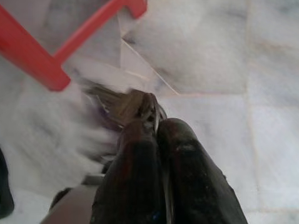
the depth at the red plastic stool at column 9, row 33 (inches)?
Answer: 15.1 inches
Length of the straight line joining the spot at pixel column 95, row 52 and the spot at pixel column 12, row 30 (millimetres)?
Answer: 289 millimetres
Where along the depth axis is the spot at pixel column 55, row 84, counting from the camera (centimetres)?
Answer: 60.8 centimetres
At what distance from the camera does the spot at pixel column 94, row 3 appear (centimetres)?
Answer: 67.1 centimetres
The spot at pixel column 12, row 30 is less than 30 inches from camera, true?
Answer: yep
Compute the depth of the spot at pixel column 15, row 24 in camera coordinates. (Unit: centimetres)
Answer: 38.5 centimetres
